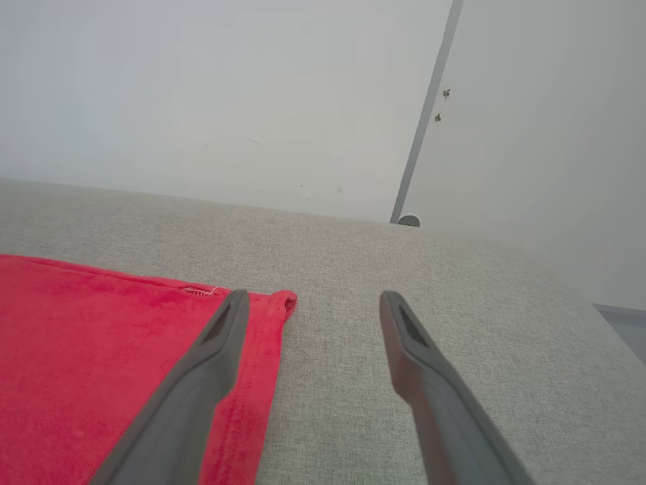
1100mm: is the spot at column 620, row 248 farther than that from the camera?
no
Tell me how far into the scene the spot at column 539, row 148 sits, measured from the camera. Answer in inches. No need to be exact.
23in
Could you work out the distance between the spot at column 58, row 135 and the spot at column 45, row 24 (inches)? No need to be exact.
6in
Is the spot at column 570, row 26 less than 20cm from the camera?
no
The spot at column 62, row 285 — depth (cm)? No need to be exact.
21cm
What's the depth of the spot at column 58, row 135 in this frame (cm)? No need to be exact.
52cm
